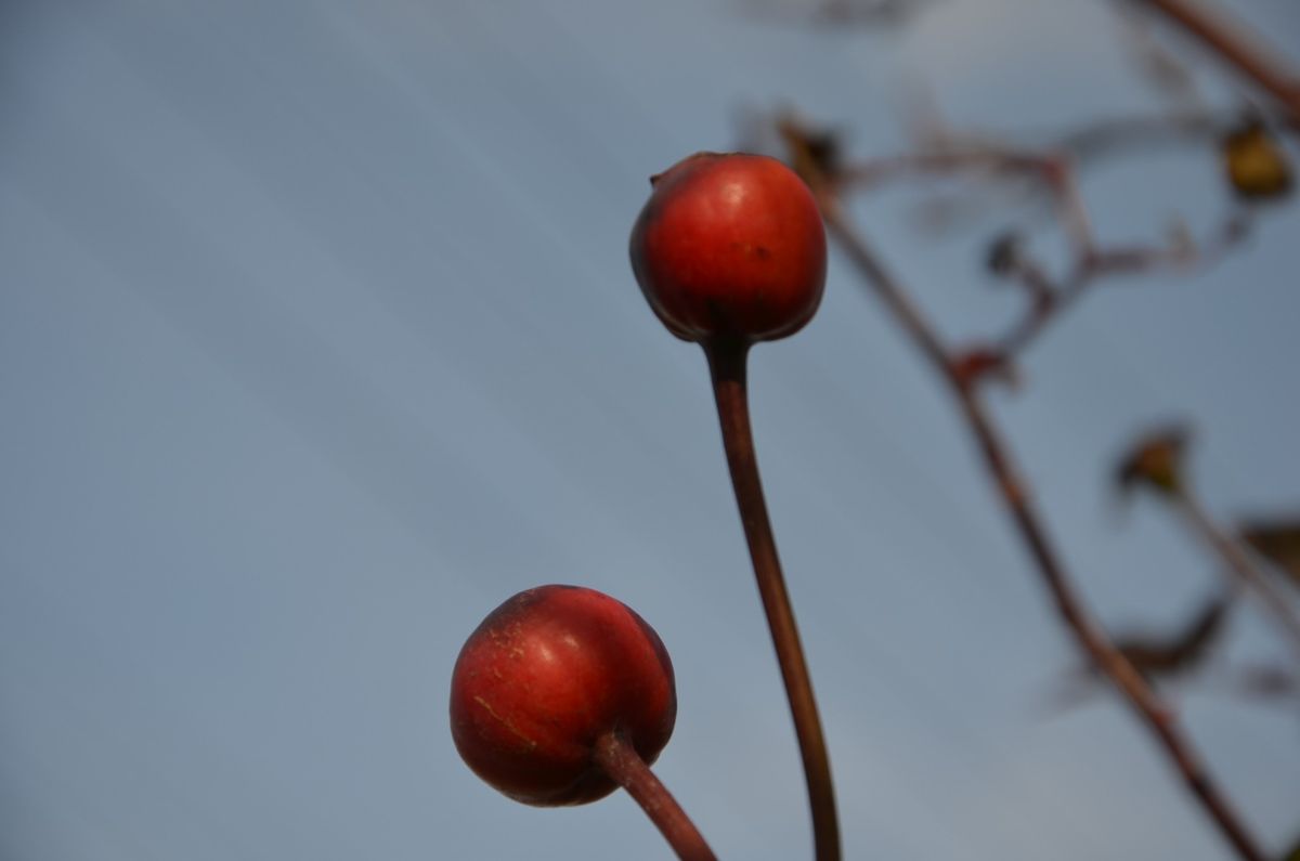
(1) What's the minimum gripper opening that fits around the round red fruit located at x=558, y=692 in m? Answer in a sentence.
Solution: Measured across, the round red fruit located at x=558, y=692 comes to 0.014 m.
